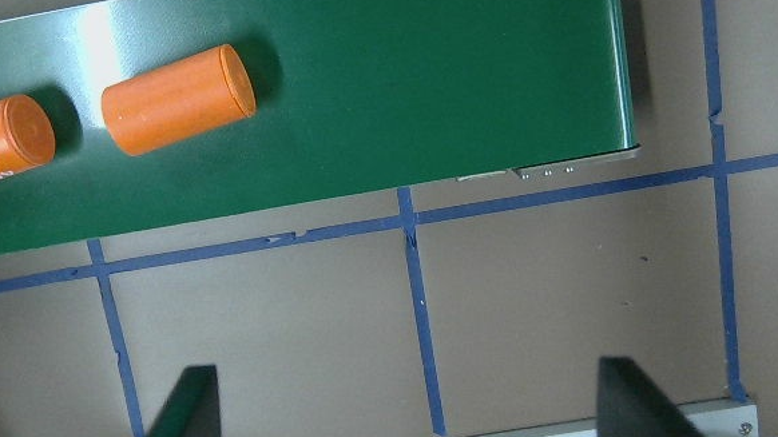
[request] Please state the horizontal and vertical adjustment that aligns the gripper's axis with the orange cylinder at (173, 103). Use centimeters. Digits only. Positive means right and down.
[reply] (-12.2, -6.2)
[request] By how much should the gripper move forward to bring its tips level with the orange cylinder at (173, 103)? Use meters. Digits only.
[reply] 0.214
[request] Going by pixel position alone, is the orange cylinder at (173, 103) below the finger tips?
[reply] no
